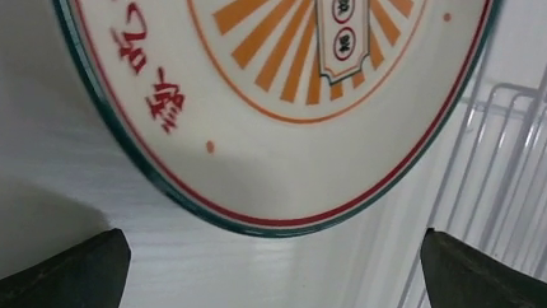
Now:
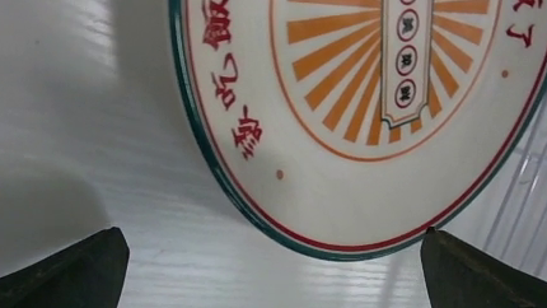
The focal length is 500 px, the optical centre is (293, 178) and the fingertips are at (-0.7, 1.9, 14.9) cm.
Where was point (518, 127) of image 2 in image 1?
[463, 75]
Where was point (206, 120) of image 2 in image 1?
[111, 89]
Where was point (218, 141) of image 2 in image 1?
[129, 115]
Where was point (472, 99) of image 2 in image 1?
[415, 47]
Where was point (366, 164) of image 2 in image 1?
[308, 126]
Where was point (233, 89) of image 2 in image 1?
[143, 49]
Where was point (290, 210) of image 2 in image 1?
[227, 187]
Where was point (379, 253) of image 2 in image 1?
[331, 223]
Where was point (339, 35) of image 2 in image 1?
out of view
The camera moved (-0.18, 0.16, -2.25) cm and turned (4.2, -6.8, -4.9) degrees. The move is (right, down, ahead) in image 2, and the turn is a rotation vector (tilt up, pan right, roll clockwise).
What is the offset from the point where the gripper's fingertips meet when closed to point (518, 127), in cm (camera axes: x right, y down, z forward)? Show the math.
Same point in image 1: (463, 75)
Lens distortion: small
Without the rotation = (463, 75) rotated by (-4.2, 6.8, 4.9) degrees = (537, 127)
Disparity in x = 537 - 518 = 19 px
Pixels from centre = 537 - 293 = 244 px
Depth = (focal length * move right - pixels from centre * move ahead) / disparity = (500 * (-0.18) - 244 * (-2.25)) / 19 = (-90 - (-549)) / 19 = 459 / 19 = 24.2 cm
Right of the camera = (x - centre x) * depth / focal length = (518 - 293) * 24.2 / 500 = 10.9 cm
Down from the camera = (y - centre y) * depth / focal length = (127 - 178) * 24.2 / 500 = -2.5 cm
From the fingertips = (right, down, depth) - fingertips = (10.9, -2.5, 24.2) - (-0.7, 1.9, 14.9) = (11.6, -4.4, 9.3) cm
Between the fingers? no
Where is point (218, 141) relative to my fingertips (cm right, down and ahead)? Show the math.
Same point in image 1: (129, 115)
Lens distortion: small
Without the rotation = (129, 115) rotated by (-4.2, 6.8, 4.9) degrees = (198, 143)
Disparity in x = 198 - 218 = -20 px
Pixels from centre = 198 - 293 = -95 px
Depth = (focal length * move right - pixels from centre * move ahead) / disparity = (500 * (-0.18) - (-95) * (-2.25)) / (-20) = (-90 - 213.75) / (-20) = -303.75 / (-20) = 15.2 cm
Right of the camera = (x - centre x) * depth / focal length = (218 - 293) * 15.2 / 500 = -2.3 cm
Down from the camera = (y - centre y) * depth / focal length = (141 - 178) * 15.2 / 500 = -1.1 cm
From the fingertips = (right, down, depth) - fingertips = (-2.3, -1.1, 15.2) - (-0.7, 1.9, 14.9) = (-1.6, -3.0, 0.3) cm
Between the fingers? no
